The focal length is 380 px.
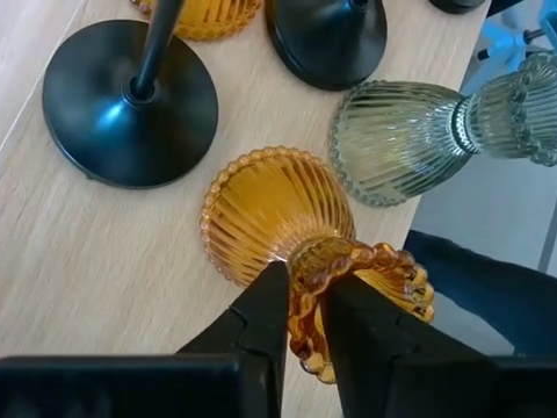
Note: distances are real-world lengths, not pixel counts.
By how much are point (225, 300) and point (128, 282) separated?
0.045 metres

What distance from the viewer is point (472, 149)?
0.155 meters

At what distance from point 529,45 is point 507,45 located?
10.7cm

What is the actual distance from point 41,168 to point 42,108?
2.3cm

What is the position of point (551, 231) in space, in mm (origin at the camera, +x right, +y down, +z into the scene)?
(1334, 111, 1846)

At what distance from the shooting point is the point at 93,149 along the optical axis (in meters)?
0.138

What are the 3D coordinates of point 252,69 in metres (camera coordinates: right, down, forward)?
(-0.013, -0.067, 0.179)

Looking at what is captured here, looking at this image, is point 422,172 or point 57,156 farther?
point 422,172

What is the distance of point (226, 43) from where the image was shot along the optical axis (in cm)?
17.4

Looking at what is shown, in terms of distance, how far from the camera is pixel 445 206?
157.0 cm

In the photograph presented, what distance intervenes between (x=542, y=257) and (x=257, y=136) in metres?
2.103

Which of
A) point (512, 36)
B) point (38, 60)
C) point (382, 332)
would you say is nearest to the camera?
point (382, 332)

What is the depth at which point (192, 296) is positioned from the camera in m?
0.169

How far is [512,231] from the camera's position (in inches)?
68.37

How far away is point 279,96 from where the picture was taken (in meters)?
0.185

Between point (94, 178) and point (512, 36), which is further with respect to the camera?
point (512, 36)

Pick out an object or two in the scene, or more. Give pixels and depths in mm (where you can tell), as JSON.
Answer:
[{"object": "black holder", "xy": [129, 106], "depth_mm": 134}, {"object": "amber holder", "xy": [273, 215]}, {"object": "pale green-grey holder", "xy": [441, 116], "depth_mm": 163}]

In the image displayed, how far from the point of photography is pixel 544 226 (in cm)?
182.8
